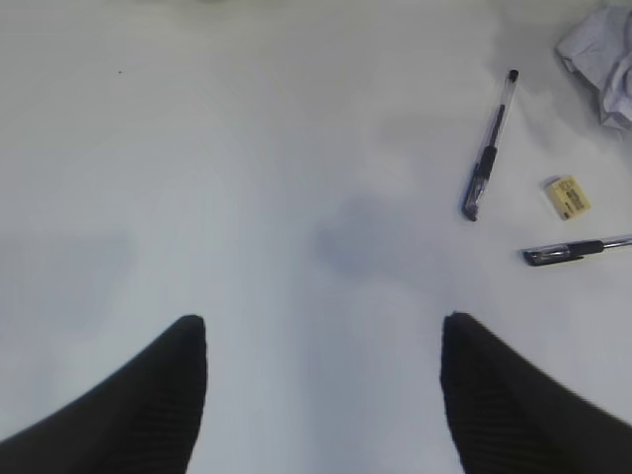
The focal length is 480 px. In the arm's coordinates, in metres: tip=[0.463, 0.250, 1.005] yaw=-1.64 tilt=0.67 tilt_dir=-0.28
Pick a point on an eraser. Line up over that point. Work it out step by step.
Eraser: pixel (568, 196)
Going straight down, the gripper lands at: (265, 357)
Offset right in the image: about 0.243 m
Offset up in the image: about 0.131 m
Image right, in the arm's axes = (cos(yaw), sin(yaw)) = (cos(-1.64), sin(-1.64)) = (-0.069, -0.998)
Image up, in the arm's axes = (-sin(yaw), cos(yaw)) = (0.998, -0.069)
Move = offset right * image right + offset up * image up = 0.243 * (-0.069, -0.998) + 0.131 * (0.998, -0.069) = (0.114, -0.252) m
Target = tip + move = (0.463, 0.250) + (0.114, -0.252) = (0.577, -0.002) m
Length of the move = sqrt(0.114^2 + (-0.252)^2) = 0.277 m
Already lined up (within 0.02 m)? 0.277 >= 0.02, so no
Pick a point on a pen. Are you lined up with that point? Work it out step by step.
Pen: pixel (489, 159)
Going straight down, the gripper lands at: (265, 357)
Offset right in the image: about 0.178 m
Offset up in the image: about 0.161 m
Image right, in the arm's axes = (cos(yaw), sin(yaw)) = (cos(-1.64), sin(-1.64)) = (-0.069, -0.998)
Image up, in the arm's axes = (-sin(yaw), cos(yaw)) = (0.998, -0.069)
Move = offset right * image right + offset up * image up = 0.178 * (-0.069, -0.998) + 0.161 * (0.998, -0.069) = (0.148, -0.189) m
Target = tip + move = (0.463, 0.250) + (0.148, -0.189) = (0.611, 0.061) m
Length of the move = sqrt(0.148^2 + (-0.189)^2) = 0.240 m
Lined up (within 0.02 m)? 0.240 >= 0.02, so no
